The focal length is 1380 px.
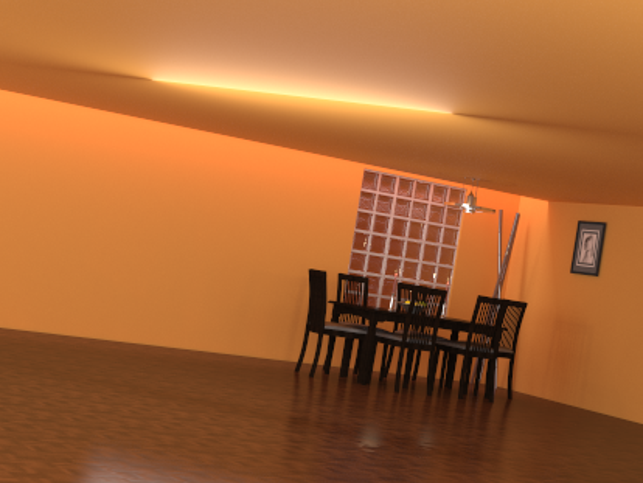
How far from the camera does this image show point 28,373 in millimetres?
7599

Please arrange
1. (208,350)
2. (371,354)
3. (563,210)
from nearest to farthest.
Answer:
1. (371,354)
2. (208,350)
3. (563,210)

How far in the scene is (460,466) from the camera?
6.47m

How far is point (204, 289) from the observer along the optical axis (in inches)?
439

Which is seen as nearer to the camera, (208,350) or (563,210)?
(208,350)

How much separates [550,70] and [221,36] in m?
1.40

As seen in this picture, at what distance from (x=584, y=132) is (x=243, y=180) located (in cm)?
470

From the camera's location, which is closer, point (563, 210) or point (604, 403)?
point (604, 403)

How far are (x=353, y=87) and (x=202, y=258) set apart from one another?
4.65 m

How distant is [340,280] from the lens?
36.7 ft

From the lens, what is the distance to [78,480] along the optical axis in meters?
4.61

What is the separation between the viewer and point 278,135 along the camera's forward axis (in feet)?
32.8

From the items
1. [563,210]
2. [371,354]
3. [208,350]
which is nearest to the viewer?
[371,354]

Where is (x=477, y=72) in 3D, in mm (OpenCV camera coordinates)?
(637, -689, 5613)

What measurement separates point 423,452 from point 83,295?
181 inches

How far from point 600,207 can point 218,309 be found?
3.32 metres

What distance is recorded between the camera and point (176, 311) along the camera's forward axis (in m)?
11.1

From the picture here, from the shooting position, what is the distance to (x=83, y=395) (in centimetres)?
699

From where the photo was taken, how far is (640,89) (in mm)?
5379

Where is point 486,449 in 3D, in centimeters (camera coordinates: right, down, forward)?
(89, 112, 734)

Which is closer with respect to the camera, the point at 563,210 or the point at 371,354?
the point at 371,354

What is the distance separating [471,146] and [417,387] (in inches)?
114

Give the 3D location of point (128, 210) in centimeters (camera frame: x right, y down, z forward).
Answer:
(-151, -24, 1081)
